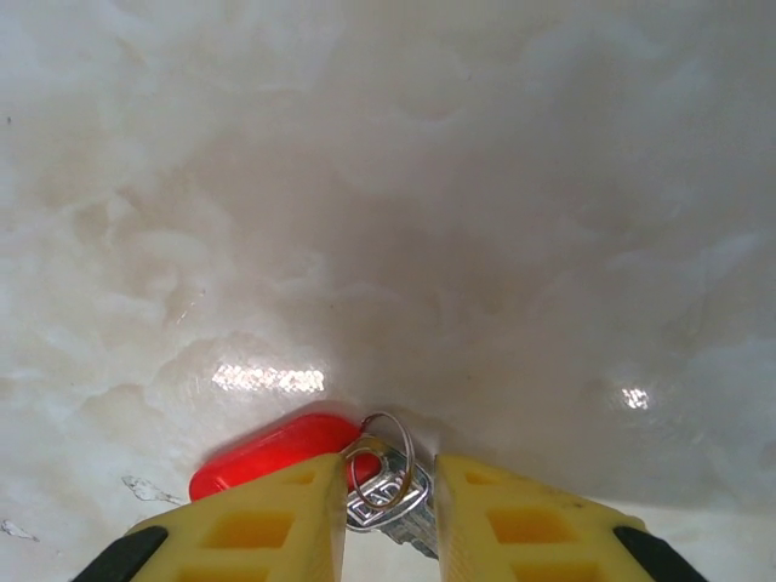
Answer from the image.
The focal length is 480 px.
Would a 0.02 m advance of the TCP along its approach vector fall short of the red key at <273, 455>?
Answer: No.
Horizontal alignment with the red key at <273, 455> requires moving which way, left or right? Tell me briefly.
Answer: The red key at <273, 455>? left.
